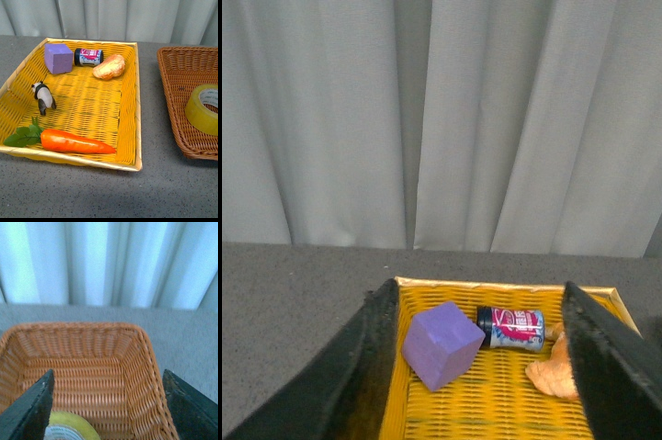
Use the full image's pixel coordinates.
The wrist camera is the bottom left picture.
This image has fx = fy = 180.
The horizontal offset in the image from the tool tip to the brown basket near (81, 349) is 0.025 m left.
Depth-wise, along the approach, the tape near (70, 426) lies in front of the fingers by 0.046 m.
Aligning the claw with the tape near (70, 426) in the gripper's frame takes 0.030 m left and 0.121 m down.
